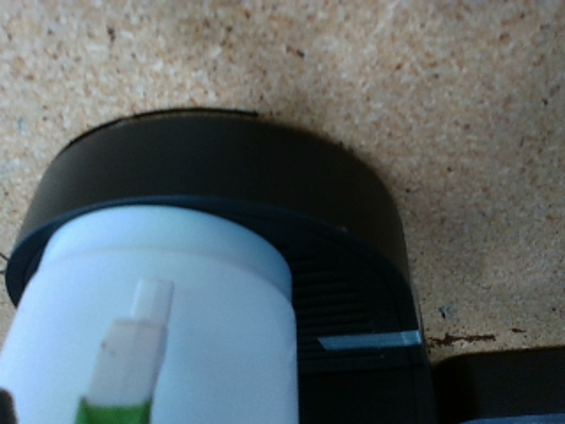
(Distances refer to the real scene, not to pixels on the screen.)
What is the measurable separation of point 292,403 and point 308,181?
51mm

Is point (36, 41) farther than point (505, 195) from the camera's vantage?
No

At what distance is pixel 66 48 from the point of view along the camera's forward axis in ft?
0.409

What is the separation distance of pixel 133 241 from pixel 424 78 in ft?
0.252

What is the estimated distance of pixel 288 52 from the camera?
0.406 ft

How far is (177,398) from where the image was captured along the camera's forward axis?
0.099 m

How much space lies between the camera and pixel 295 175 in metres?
0.130

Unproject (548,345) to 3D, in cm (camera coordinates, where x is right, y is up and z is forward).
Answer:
(11.5, -6.0, 24.5)

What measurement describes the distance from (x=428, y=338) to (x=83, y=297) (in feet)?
0.567

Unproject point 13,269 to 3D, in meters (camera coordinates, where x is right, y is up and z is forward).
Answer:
(-0.074, -0.015, 0.144)

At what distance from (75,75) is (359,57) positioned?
0.068 meters

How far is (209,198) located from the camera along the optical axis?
120 mm

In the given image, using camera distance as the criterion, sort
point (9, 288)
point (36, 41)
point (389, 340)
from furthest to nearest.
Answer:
point (389, 340) > point (9, 288) > point (36, 41)

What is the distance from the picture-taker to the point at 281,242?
13.3 centimetres

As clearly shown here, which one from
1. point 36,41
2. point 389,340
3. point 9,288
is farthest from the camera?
point 389,340

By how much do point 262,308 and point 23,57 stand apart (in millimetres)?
80

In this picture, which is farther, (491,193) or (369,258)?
(491,193)

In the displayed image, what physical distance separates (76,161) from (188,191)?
3.8 centimetres

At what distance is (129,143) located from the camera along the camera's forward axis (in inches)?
5.26

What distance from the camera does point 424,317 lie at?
227 mm

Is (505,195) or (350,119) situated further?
(505,195)

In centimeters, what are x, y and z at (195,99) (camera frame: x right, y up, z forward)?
(-2.4, 2.8, 13.6)

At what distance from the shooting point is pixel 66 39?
123mm
